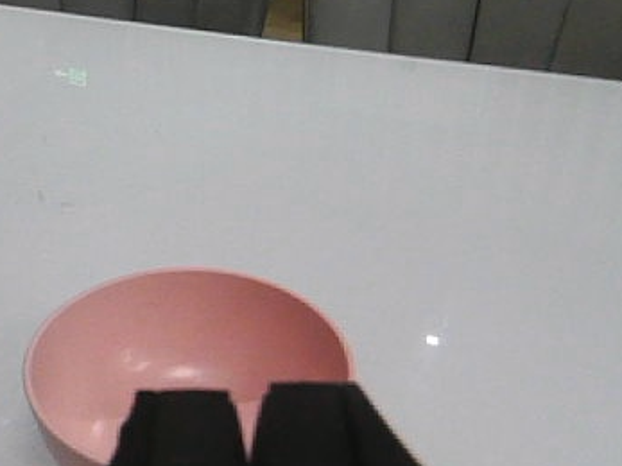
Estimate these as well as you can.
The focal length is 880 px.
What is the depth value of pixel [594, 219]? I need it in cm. 62.6 cm
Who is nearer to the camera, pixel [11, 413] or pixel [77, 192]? pixel [11, 413]
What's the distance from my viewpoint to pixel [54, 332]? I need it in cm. 37.3 cm
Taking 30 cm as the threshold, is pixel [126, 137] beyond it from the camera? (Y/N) Y
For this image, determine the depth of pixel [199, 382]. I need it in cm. 40.7 cm
